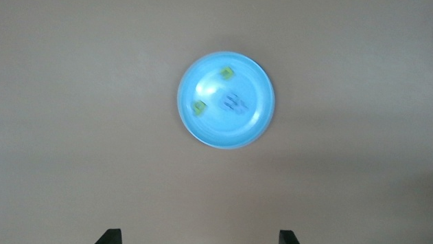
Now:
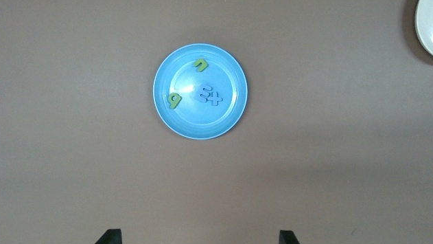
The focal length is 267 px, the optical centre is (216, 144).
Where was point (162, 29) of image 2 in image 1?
[189, 36]
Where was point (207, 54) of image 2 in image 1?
[233, 63]
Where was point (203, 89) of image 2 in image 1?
[228, 97]
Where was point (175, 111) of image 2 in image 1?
[199, 118]
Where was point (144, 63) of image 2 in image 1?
[169, 69]
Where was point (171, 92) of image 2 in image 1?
[195, 99]
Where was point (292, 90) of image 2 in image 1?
[318, 101]
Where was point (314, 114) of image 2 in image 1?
[340, 126]
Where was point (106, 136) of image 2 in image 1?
[129, 141]
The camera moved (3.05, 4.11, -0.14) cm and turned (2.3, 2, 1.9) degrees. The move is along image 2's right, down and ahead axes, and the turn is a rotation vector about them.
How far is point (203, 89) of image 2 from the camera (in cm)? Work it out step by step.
Same point in image 1: (228, 97)
Lens distortion: small
With the camera's turn undone = (228, 97) rotated by (-2.3, -2, -1.9) degrees = (217, 108)
Parallax in y = 108 - 89 = 19 px
Pixels from centre = 108 - 144 = -36 px
Depth = (focal length * move down - pixels from centre * move ahead) / parallax = (267 * 4.11 - (-36) * (-0.14)) / 19 = (1097.37 - 5.04) / 19 = 1092.33 / 19 = 57.5 cm
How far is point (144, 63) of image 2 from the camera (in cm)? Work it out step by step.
Same point in image 1: (169, 69)
Lens distortion: small
With the camera's turn undone = (169, 69) rotated by (-2.3, -2, -1.9) degrees = (158, 82)
Parallax in y = 82 - 63 = 19 px
Pixels from centre = 82 - 144 = -62 px
Depth = (focal length * move down - pixels from centre * move ahead) / parallax = (267 * 4.11 - (-62) * (-0.14)) / 19 = (1097.37 - 8.68) / 19 = 1088.69 / 19 = 57.3 cm
